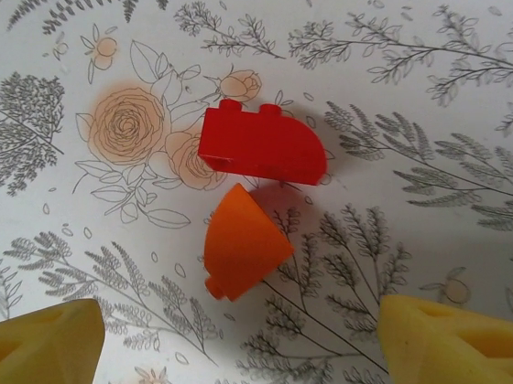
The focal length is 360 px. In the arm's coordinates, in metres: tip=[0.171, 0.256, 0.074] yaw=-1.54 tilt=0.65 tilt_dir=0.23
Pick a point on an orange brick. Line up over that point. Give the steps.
Orange brick: at (245, 243)
Spot straight below the gripper: (260, 289)
Offset right in the picture ≈ -0.002 m
Offset up in the picture ≈ 0.019 m
Picture right, in the arm's axes = (cos(yaw), sin(yaw)) = (cos(-1.54), sin(-1.54)) = (0.031, -1.000)
Picture up, in the arm's axes = (-sin(yaw), cos(yaw)) = (1.000, 0.031)
Move = offset right * picture right + offset up * picture up = -0.002 * (0.031, -1.000) + 0.019 * (1.000, 0.031) = (0.019, 0.003) m
New position = tip + move = (0.171, 0.256) + (0.019, 0.003) = (0.190, 0.259) m
Length of the move = sqrt(0.019^2 + 0.003^2) = 0.019 m
Lined up to begin with (within 0.02 m)? 0.019 < 0.02, so yes
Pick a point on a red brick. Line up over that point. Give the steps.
Red brick: at (261, 145)
Spot straight below the gripper: (260, 289)
Offset right in the picture ≈ 0.005 m
Offset up in the picture ≈ 0.054 m
Picture right, in the arm's axes = (cos(yaw), sin(yaw)) = (cos(-1.54), sin(-1.54)) = (0.031, -1.000)
Picture up, in the arm's axes = (-sin(yaw), cos(yaw)) = (1.000, 0.031)
Move = offset right * picture right + offset up * picture up = 0.005 * (0.031, -1.000) + 0.054 * (1.000, 0.031) = (0.054, -0.003) m
New position = tip + move = (0.171, 0.256) + (0.054, -0.003) = (0.225, 0.253) m
Length of the move = sqrt(0.054^2 + (-0.003)^2) = 0.054 m
Lined up to begin with (within 0.02 m)? 0.054 >= 0.02, so no
